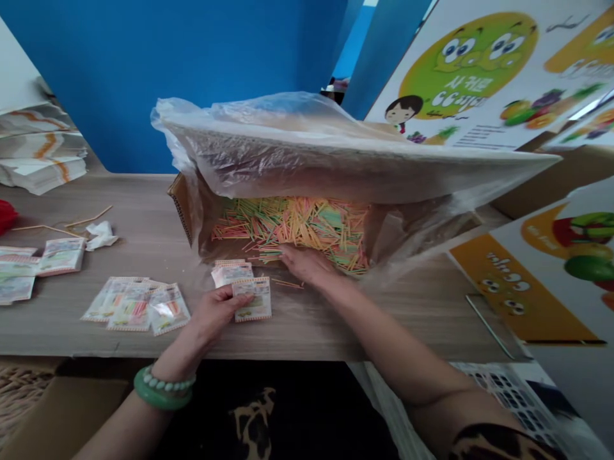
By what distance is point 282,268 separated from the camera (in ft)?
1.403

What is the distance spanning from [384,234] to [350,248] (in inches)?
4.61

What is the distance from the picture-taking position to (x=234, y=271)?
1.260 ft

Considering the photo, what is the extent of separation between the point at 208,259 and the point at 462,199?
42.7 cm

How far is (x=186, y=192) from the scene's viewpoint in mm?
234

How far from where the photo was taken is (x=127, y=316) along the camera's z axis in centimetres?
26.7

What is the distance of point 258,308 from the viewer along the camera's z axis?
0.319 m

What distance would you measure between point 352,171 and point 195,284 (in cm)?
36.8

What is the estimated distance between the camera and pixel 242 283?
0.302 metres

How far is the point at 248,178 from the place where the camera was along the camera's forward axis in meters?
0.186

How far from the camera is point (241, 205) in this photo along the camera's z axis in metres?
0.482

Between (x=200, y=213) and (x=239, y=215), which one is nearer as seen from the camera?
(x=200, y=213)

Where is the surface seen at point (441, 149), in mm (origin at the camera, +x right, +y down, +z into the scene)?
(113, -94, 216)

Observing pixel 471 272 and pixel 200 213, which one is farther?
pixel 471 272

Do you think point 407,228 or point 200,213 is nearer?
point 200,213

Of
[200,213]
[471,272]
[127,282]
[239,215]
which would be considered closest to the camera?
[200,213]

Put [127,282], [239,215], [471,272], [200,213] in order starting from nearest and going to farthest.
[200,213] → [127,282] → [239,215] → [471,272]

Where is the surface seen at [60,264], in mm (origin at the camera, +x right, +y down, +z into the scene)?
(-467, 87, 277)

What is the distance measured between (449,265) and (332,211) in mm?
349

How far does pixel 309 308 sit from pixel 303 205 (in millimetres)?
297

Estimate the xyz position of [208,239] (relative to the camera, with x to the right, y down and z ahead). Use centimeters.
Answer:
(-22.5, 2.9, 42.0)

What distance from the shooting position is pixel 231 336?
1.019ft

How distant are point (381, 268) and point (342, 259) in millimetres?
106
